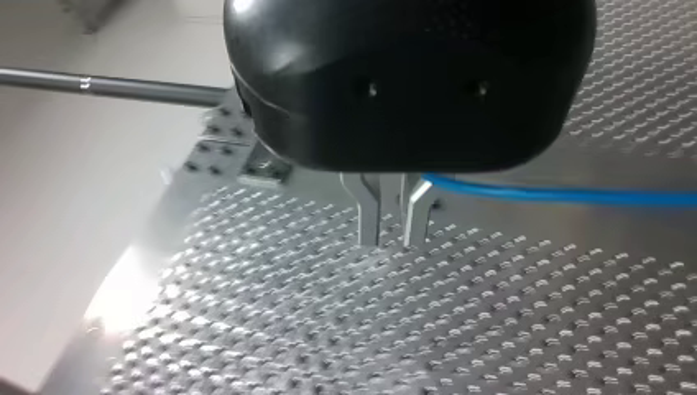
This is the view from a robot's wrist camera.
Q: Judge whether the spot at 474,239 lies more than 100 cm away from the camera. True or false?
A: false
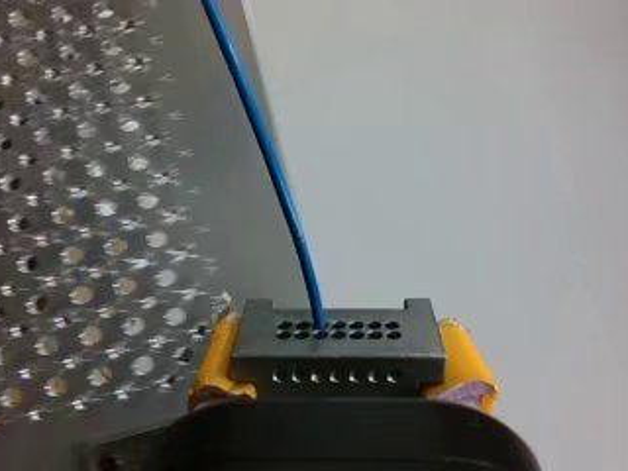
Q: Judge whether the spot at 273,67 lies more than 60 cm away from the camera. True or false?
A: false
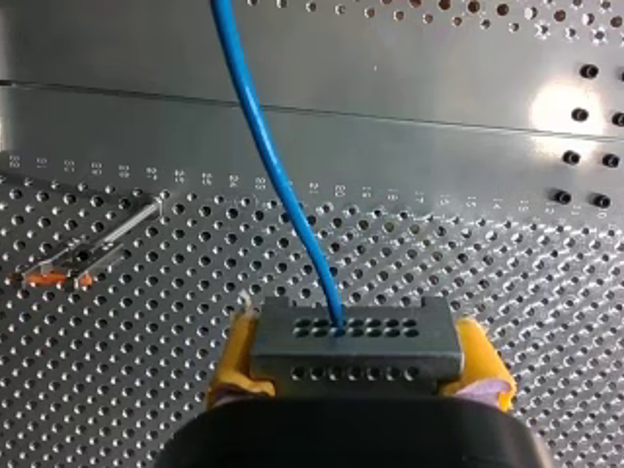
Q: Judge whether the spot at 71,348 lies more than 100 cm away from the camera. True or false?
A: false
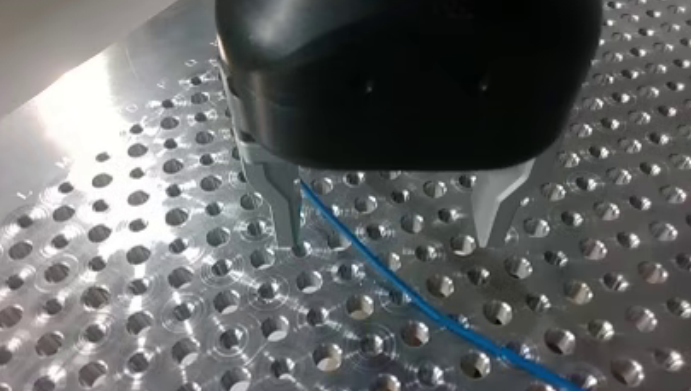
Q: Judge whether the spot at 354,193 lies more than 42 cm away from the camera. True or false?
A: false
